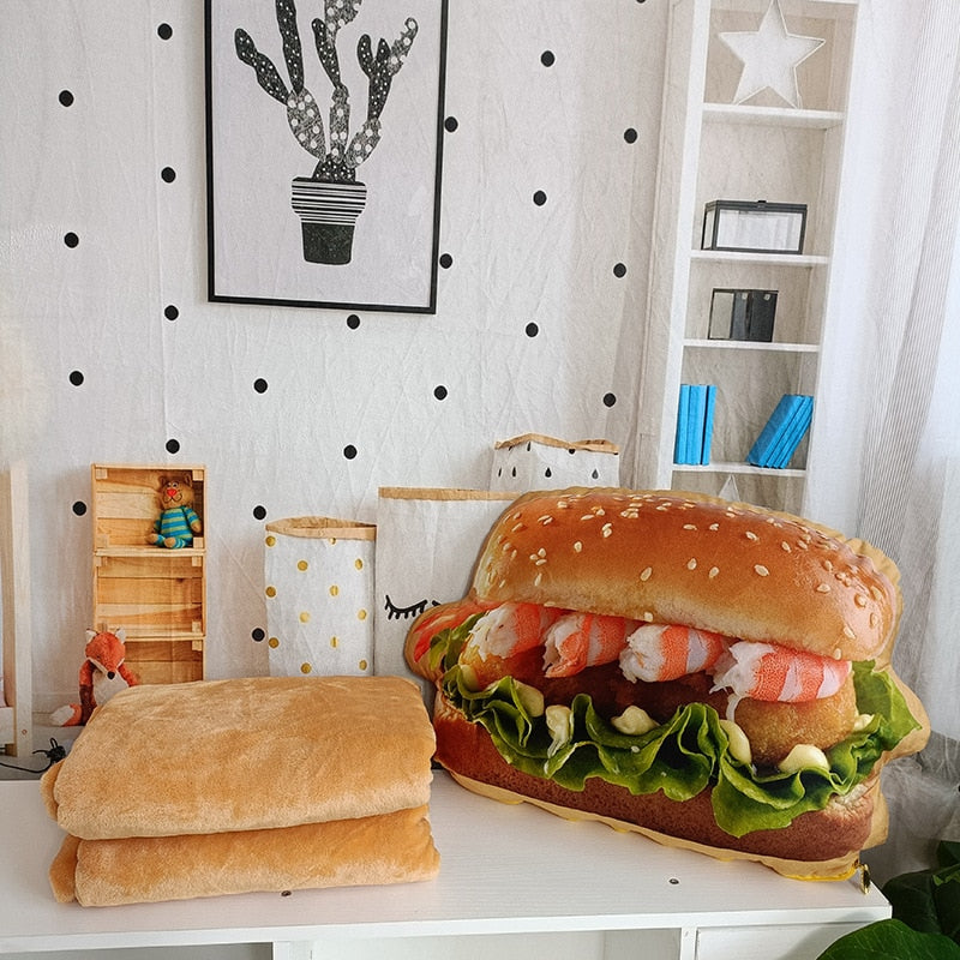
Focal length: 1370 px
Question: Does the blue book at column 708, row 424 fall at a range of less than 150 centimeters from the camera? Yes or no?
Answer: No

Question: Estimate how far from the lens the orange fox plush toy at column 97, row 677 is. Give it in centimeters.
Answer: 358.0 centimeters

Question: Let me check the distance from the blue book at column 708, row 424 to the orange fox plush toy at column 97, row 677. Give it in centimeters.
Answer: 172.9 centimeters

